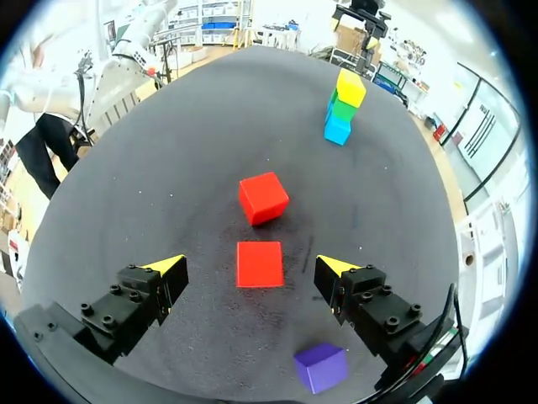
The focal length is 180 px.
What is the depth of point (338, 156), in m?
0.21
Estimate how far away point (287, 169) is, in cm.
19.1
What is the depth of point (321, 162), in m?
0.20
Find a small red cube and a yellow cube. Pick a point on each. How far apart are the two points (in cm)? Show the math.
Small red cube: pixel (261, 269), depth ≈ 10.5 cm
Yellow cube: pixel (350, 87), depth ≈ 17.1 cm
Offset in the image plane ≈ 21.5 cm
Depth offset = 17.1 − 10.5 = 6.6 cm
Straight-line distance = √(offset in the image plane² + depth offset²) = √(21.5² + 6.6²) = 22.5 cm
